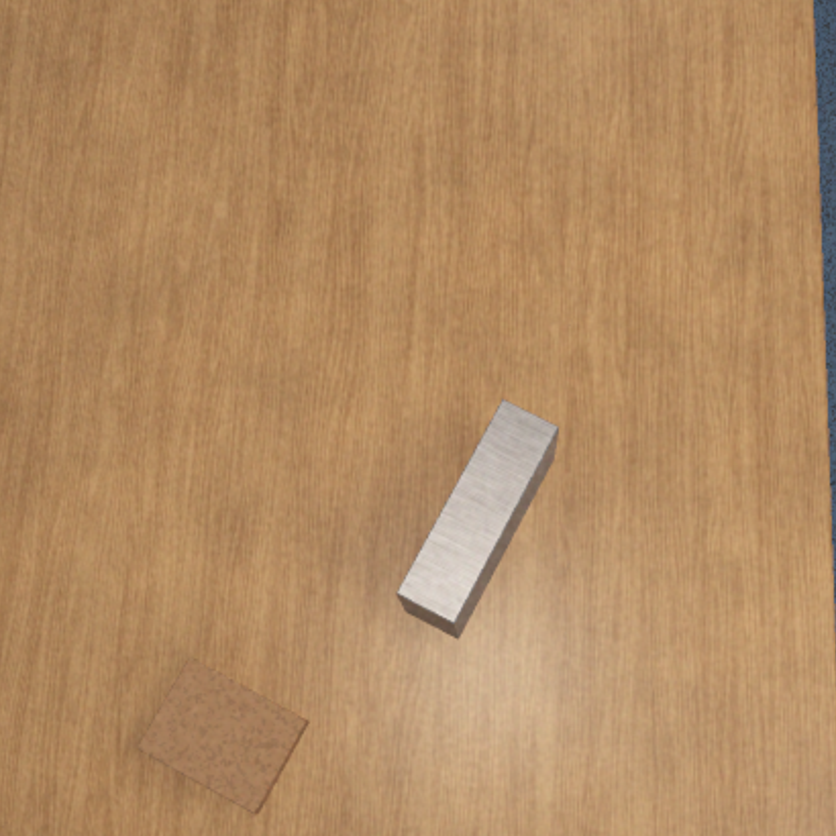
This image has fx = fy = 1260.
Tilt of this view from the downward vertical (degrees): 17 deg
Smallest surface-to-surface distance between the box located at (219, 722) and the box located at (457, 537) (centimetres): 8.7 cm
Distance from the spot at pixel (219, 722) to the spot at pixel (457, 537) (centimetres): 18.4 cm
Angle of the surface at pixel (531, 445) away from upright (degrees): 89 deg
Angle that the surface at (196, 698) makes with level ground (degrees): 0 deg
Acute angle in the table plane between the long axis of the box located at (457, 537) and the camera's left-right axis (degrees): 61 deg
